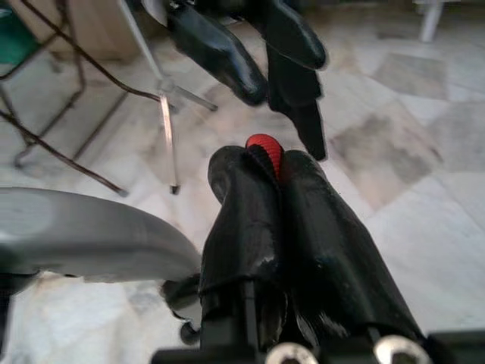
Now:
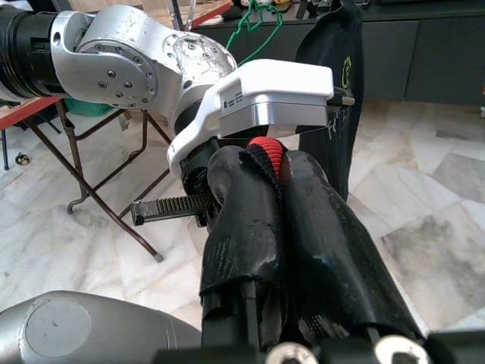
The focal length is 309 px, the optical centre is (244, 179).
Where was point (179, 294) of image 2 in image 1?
hidden
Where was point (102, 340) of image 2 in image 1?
[71, 223]
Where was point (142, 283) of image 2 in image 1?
hidden
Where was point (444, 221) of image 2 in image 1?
[384, 117]
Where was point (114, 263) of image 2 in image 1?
hidden
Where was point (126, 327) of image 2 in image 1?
[92, 213]
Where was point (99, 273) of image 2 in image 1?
hidden
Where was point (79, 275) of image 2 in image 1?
hidden
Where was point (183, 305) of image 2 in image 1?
hidden
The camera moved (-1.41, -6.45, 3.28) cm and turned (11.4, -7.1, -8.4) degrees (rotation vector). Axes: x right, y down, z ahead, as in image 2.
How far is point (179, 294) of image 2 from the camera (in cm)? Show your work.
Same point in image 1: hidden, so can't triangulate
Estimated depth ≈ 103.7 cm
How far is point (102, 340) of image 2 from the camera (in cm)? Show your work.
Same point in image 1: (71, 223)
Lens distortion: small
With the camera's turn undone = (71, 223) rotated by (-11.4, 7.1, 8.4) degrees = (104, 260)
Disparity in y = 260 − 340 = -80 px
Pixels from centre = 260 − 179 = 81 px
Depth = (focal length × move down − pixels from centre × move ahead) / disparity = (309 × (-6.45) − 81 × 3.28) / (-80) = (-1993.05 − 265.68) / (-80) = -2258.73 / (-80) = 28.2 cm
